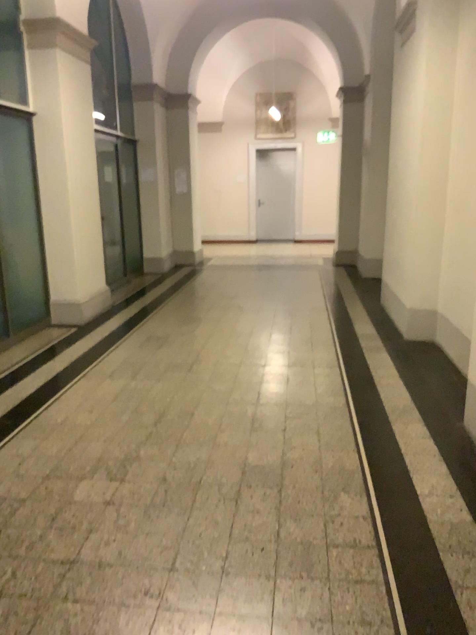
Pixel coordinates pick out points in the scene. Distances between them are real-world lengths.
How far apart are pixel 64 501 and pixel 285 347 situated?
2.63 meters

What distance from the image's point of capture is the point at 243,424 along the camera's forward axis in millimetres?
3291

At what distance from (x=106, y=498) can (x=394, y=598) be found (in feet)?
4.40

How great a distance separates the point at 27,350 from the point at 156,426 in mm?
2052

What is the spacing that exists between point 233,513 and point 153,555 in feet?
1.37

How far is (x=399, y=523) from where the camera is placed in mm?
2289

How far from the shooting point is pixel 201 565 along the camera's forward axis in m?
2.06

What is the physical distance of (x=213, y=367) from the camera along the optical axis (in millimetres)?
4305

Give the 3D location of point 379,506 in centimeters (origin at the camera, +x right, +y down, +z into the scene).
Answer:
(65, 89, 241)

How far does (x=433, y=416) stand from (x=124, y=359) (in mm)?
2510

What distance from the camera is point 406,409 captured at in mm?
3439

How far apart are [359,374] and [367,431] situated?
3.15 ft

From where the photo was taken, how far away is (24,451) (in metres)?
2.98

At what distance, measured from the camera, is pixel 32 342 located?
4.91 meters

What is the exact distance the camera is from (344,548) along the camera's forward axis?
2.14m

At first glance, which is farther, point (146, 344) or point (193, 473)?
point (146, 344)

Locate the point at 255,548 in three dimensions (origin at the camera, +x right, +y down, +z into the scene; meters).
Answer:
(0.07, 0.96, 2.16)

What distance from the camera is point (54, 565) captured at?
2080 millimetres

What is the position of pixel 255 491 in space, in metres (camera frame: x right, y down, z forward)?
(0.09, 0.87, 2.57)
